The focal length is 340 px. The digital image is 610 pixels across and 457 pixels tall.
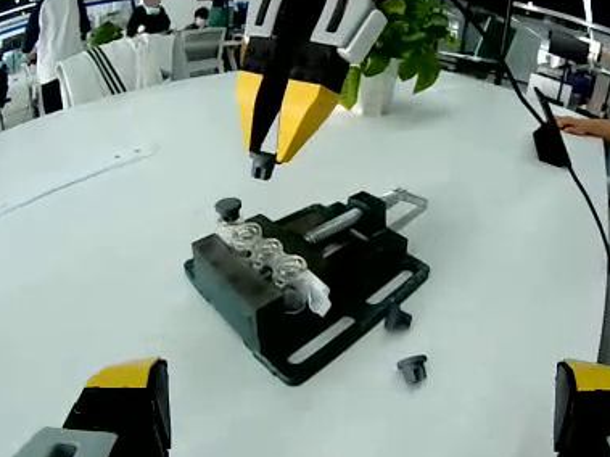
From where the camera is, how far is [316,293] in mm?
190

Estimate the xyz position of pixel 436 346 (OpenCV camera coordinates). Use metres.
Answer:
(0.084, 0.079, 0.201)

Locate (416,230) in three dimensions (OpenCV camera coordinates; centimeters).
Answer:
(10.7, 0.2, 31.6)

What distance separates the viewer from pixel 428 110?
0.75 meters

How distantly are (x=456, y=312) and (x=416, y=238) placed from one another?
3.74 inches

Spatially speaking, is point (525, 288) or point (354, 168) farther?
point (354, 168)

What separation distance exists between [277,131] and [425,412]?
0.18 m

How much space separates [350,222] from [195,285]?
12.7 cm

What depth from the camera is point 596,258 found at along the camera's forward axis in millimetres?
274

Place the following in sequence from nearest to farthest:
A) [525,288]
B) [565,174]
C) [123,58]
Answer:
[525,288]
[565,174]
[123,58]

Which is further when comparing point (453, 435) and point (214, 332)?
point (214, 332)

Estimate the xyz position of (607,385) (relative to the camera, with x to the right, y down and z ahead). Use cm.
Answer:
(8.8, 4.9, 6.2)

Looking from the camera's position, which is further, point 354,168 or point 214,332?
point 354,168

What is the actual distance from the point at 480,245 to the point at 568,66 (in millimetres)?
4283

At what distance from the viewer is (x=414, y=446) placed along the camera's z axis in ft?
0.47

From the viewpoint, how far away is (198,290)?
24.1 centimetres

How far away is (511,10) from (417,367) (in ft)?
6.07

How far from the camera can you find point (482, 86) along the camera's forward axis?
1.33 metres

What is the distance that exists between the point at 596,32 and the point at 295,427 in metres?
6.00

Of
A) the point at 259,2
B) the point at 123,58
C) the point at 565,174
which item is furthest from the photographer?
the point at 123,58

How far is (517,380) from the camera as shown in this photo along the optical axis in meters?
0.17

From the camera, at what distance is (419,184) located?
1.312 feet

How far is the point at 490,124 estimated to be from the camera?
70.1 centimetres
